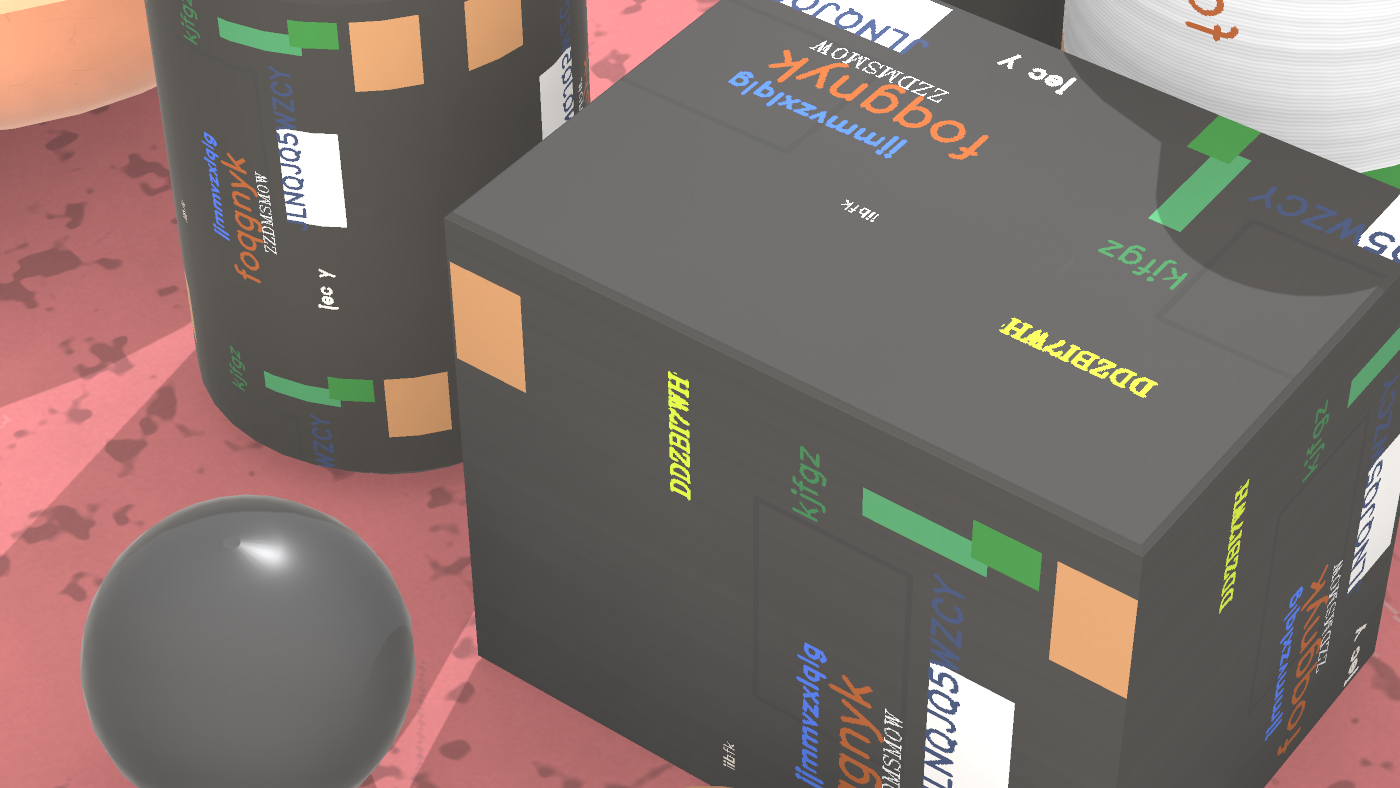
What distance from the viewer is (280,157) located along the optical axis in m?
0.435

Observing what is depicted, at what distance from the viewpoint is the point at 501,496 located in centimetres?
42.6

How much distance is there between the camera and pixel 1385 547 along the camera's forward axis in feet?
1.423

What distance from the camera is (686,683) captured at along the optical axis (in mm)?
424

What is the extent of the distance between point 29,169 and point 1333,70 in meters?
0.222

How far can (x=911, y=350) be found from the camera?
0.380 meters

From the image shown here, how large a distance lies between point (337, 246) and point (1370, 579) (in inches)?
5.71

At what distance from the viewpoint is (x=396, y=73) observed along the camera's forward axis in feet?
1.394

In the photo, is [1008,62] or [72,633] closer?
[1008,62]

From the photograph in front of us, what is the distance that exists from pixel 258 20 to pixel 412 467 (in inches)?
3.10

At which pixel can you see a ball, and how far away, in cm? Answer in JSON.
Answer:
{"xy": [247, 651], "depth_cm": 40.2}

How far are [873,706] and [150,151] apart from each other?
0.193 m

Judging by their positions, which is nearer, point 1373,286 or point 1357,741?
point 1373,286

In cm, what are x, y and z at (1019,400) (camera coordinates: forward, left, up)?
(37.3, -3.6, -0.1)

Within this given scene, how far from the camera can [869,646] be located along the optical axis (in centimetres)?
39.5

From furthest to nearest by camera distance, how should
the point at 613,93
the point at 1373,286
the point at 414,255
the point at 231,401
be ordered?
the point at 231,401
the point at 414,255
the point at 613,93
the point at 1373,286

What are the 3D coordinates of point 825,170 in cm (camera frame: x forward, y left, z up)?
(40.5, -1.5, 2.8)

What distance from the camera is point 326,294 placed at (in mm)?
450
